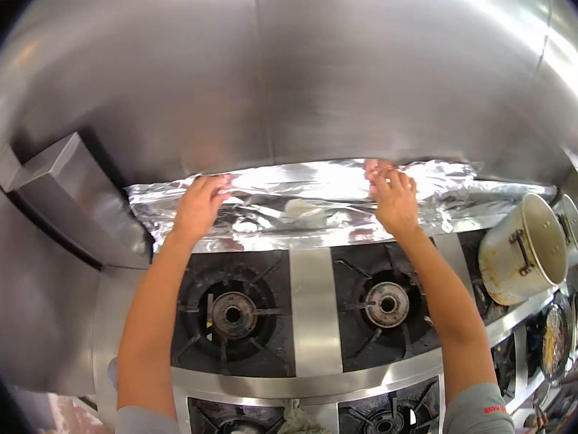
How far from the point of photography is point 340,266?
1.659 feet

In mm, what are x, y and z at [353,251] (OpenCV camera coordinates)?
(155, 84, 519)

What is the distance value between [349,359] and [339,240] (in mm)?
287

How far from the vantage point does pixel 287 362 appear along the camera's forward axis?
39.6 cm

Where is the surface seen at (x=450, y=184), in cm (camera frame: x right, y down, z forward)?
(41.2, -8.3, 45.3)

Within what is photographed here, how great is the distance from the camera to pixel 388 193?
399 mm

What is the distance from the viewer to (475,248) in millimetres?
501

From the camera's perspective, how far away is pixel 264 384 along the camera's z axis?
409mm

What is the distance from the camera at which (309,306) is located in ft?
1.513

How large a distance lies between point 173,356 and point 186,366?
0.038 meters

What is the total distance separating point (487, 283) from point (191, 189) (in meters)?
0.769

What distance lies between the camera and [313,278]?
0.488 m

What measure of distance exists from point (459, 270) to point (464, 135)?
0.724m

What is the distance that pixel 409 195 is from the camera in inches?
15.63

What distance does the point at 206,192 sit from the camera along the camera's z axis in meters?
0.400

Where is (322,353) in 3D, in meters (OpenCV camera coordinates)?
(0.069, 0.288, 0.400)
